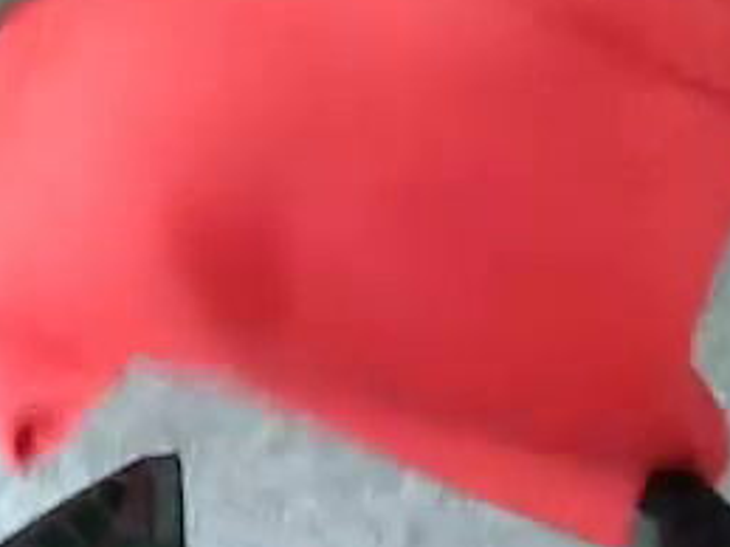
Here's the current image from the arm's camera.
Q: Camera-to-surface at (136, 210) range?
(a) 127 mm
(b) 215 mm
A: a
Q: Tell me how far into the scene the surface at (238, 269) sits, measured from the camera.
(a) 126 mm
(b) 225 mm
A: a
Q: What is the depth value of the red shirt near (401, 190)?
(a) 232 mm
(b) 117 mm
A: b
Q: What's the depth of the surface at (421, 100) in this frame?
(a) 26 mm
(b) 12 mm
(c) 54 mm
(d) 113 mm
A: d
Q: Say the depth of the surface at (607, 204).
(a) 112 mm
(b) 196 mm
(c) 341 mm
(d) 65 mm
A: a
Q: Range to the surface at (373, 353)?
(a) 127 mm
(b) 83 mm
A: a
